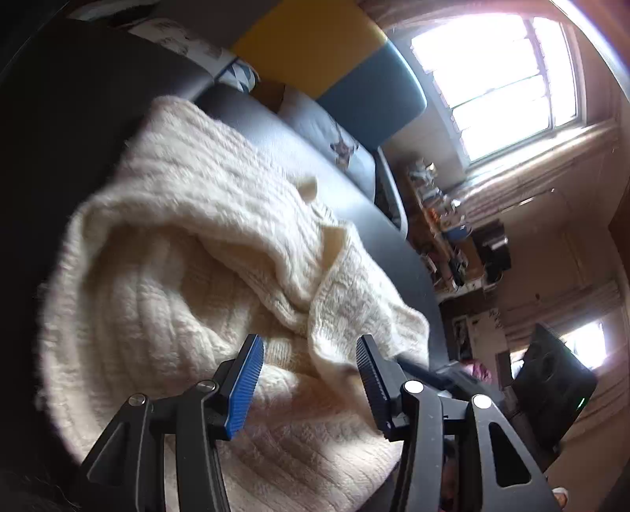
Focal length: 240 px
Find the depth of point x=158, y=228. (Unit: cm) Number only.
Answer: 11.2
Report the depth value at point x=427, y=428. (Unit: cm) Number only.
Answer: 5.1
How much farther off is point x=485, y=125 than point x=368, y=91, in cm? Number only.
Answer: 35.6
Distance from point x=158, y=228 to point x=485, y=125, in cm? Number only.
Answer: 195.9
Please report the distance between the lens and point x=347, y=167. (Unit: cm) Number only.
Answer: 85.1
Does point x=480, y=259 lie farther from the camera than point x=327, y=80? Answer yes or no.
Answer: yes
